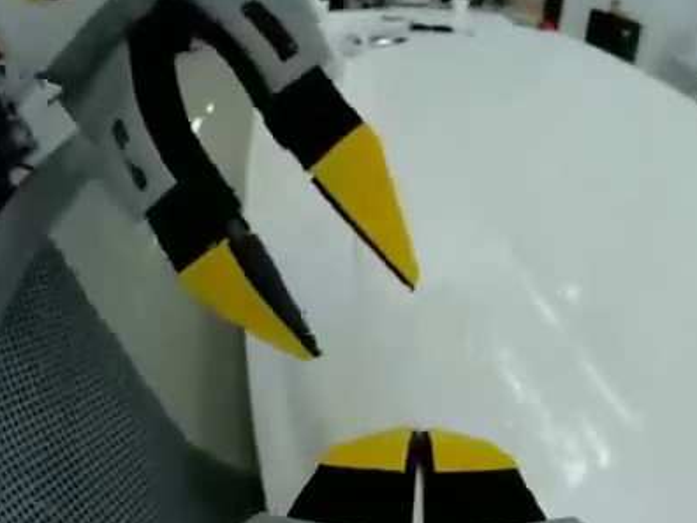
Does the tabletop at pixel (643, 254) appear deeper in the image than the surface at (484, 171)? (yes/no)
no
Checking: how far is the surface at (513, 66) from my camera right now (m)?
0.682 meters
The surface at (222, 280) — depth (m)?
0.110 meters
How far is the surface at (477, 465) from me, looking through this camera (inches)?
3.0 inches
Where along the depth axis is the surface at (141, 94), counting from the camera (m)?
0.097 meters
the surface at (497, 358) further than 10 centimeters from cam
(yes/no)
yes
